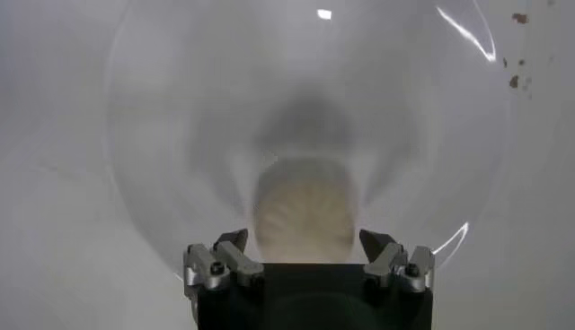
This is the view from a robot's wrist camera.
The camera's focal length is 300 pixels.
From where the camera stands, is point x=420, y=288 or point x=294, y=88 closer? point x=420, y=288
From where this photo was taken, how far away is point x=230, y=74? That's 0.238 meters.
How far is point x=284, y=63 from where the picture was taken? Somewhere near 0.242 meters.
